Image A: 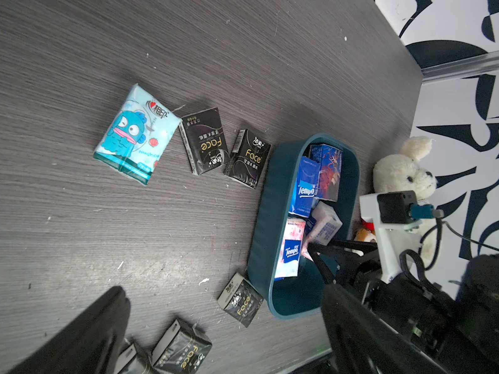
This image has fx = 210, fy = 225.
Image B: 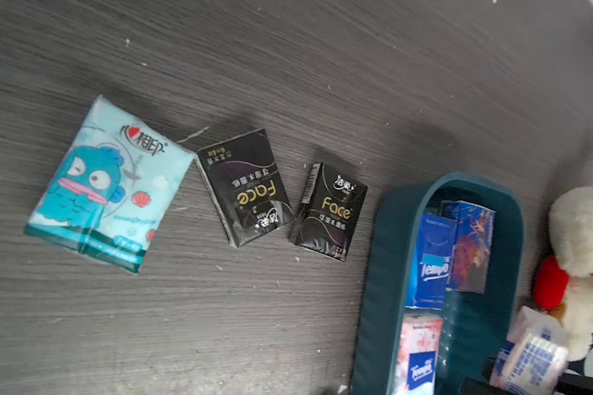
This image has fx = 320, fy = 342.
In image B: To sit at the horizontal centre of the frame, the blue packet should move right.
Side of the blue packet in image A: left.
